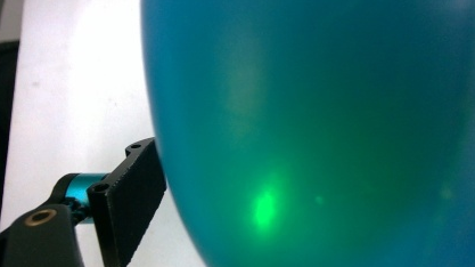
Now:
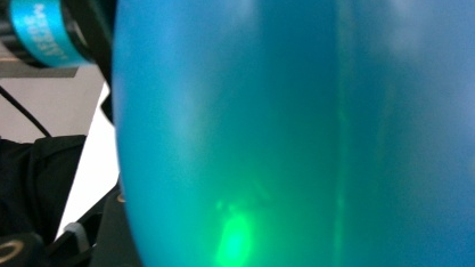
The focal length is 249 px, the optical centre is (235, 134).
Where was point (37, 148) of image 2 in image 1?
out of view
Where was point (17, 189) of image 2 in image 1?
out of view
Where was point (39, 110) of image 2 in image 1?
out of view
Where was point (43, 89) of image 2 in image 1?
out of view
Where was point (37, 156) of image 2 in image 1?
out of view
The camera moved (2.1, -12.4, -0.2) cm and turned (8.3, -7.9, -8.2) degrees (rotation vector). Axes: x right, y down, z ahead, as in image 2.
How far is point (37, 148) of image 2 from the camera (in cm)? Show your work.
In image 1: out of view, so can't triangulate
Depth by eye ≈ 38.9 cm
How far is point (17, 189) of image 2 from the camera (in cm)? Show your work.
In image 1: out of view, so can't triangulate
Depth by eye ≈ 33.8 cm
